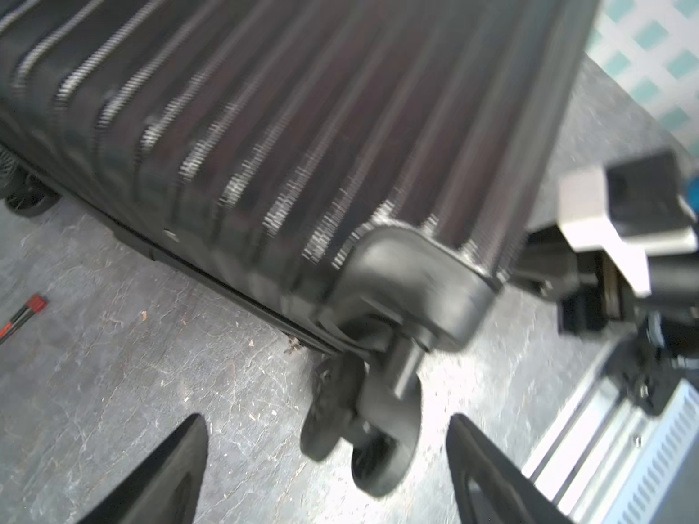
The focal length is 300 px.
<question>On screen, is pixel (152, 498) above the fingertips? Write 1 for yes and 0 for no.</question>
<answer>0.</answer>
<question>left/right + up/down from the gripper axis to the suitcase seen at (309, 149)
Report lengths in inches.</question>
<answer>Left 0.2 in, then up 2.8 in.</answer>
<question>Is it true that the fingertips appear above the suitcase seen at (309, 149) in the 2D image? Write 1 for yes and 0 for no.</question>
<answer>0.</answer>
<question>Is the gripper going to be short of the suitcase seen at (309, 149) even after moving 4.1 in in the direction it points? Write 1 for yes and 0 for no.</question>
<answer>0</answer>
